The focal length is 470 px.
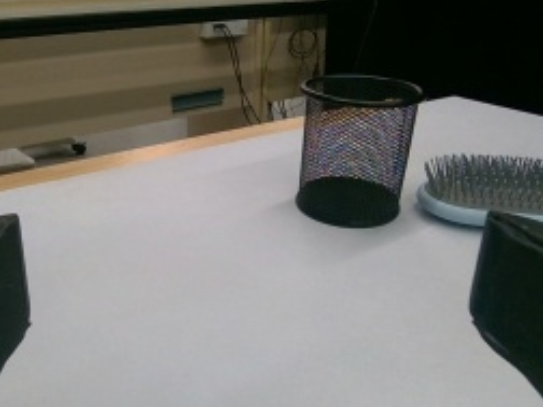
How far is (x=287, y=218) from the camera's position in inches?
14.93

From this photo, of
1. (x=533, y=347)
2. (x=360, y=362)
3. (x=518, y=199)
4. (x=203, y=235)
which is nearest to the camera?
(x=533, y=347)

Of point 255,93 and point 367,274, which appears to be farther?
point 255,93

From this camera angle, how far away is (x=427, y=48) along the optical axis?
5.363 ft

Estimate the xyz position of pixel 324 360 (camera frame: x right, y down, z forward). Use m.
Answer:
(0.026, 0.079, 0.243)

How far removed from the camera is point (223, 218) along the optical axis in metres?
0.373

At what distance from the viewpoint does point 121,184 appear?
424mm

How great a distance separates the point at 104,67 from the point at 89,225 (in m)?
1.212

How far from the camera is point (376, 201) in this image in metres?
0.364

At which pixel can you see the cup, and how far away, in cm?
[356, 147], 34.1 cm

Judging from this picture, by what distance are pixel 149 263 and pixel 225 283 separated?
0.055 metres

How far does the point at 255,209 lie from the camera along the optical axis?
0.389 m

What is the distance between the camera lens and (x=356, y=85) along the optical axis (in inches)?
15.57

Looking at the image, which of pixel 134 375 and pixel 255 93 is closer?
pixel 134 375

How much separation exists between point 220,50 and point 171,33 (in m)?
0.202

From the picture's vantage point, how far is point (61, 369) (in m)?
0.220

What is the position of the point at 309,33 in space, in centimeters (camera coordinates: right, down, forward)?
(13.7, -65.4, 183.5)

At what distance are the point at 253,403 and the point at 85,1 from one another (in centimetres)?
137.5
